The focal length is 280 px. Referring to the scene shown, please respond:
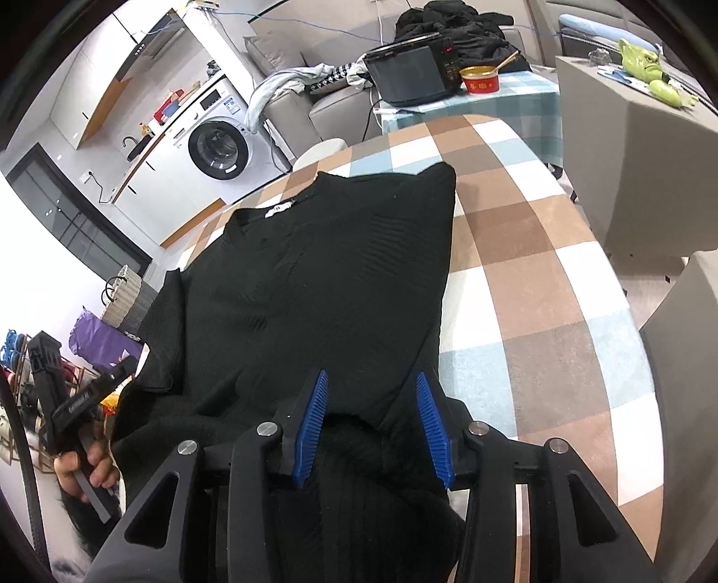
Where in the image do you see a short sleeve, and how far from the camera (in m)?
(168, 332), 0.325 m

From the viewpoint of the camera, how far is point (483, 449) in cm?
6.8

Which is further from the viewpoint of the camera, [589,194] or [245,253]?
[589,194]

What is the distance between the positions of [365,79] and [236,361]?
4.668ft

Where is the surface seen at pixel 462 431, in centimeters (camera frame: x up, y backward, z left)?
(-4.0, -7.8, -2.9)

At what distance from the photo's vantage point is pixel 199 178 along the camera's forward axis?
1.722 m

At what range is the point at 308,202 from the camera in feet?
1.206

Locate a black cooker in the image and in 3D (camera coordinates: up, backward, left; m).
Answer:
(410, 74), at (0.705, -0.606, -0.123)

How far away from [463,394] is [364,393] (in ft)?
0.218

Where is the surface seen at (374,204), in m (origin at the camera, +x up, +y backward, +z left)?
(0.111, -0.285, -0.005)

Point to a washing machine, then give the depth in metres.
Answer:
(220, 145), 1.520 metres

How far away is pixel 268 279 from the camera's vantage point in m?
0.302

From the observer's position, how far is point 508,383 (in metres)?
0.160

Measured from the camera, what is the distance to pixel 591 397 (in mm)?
128

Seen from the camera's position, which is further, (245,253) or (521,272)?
(245,253)

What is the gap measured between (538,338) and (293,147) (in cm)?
167.0

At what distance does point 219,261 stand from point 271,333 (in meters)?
0.219

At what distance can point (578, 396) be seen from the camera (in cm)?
13.3

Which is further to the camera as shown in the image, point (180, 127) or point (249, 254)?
point (180, 127)

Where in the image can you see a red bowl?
[479, 80]

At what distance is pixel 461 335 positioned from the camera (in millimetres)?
195
